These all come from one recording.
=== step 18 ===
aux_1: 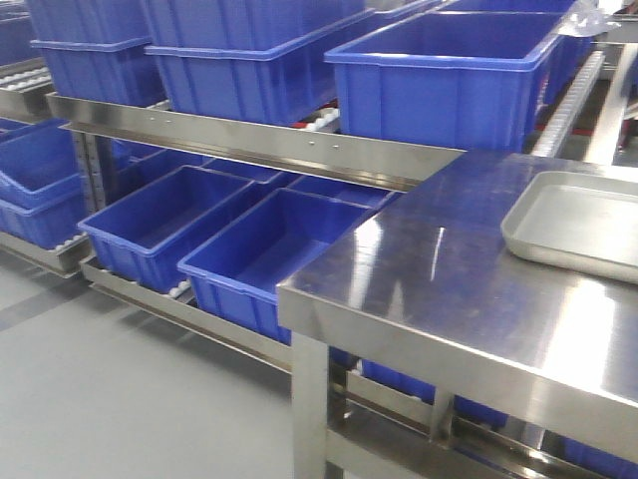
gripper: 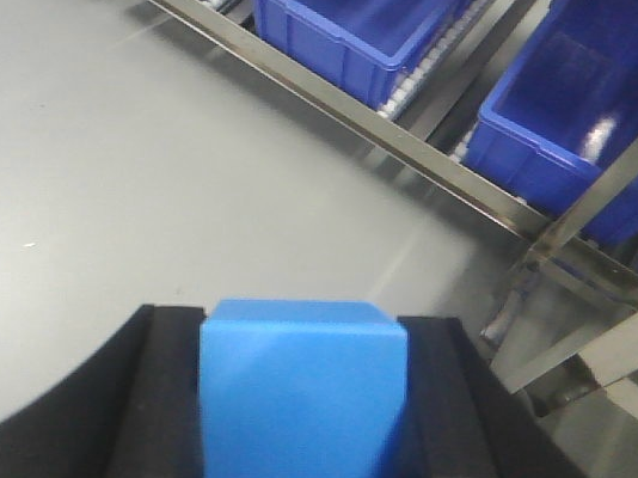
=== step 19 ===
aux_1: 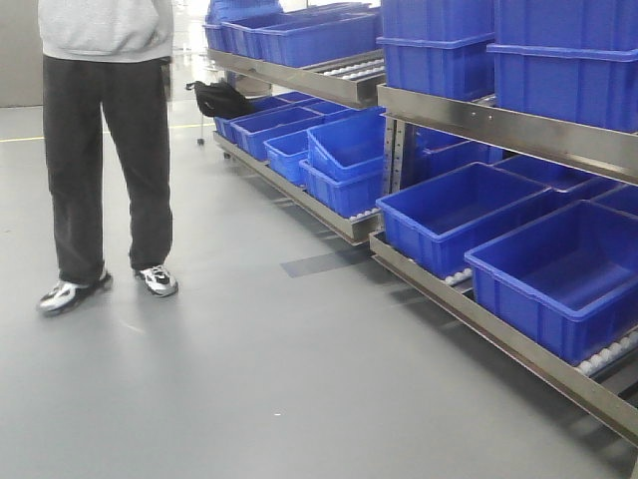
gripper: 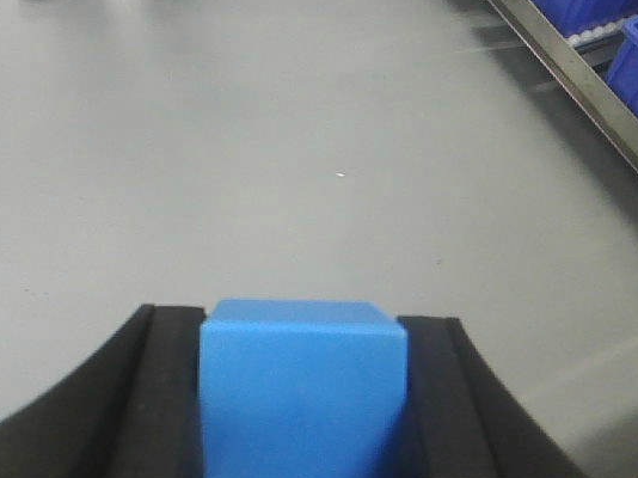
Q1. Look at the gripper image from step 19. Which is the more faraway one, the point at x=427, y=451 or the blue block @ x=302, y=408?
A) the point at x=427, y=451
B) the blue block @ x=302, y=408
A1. B)

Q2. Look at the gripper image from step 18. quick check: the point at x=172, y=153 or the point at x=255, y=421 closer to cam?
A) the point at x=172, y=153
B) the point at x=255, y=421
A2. B)

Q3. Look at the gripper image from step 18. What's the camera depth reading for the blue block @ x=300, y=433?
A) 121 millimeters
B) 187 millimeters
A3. A)

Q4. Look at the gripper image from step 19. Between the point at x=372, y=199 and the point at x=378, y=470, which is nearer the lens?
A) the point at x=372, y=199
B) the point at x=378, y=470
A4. B)

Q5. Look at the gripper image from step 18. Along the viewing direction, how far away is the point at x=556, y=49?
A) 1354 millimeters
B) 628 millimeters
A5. A)

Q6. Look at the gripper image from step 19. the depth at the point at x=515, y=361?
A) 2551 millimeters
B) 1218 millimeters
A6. B)

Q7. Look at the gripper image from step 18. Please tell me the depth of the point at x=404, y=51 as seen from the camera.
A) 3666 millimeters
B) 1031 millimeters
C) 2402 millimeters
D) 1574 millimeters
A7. B)

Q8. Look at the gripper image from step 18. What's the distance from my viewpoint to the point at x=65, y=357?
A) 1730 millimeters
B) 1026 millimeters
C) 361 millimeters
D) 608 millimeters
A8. B)

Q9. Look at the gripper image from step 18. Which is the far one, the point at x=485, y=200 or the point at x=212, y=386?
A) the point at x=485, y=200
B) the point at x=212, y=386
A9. A)

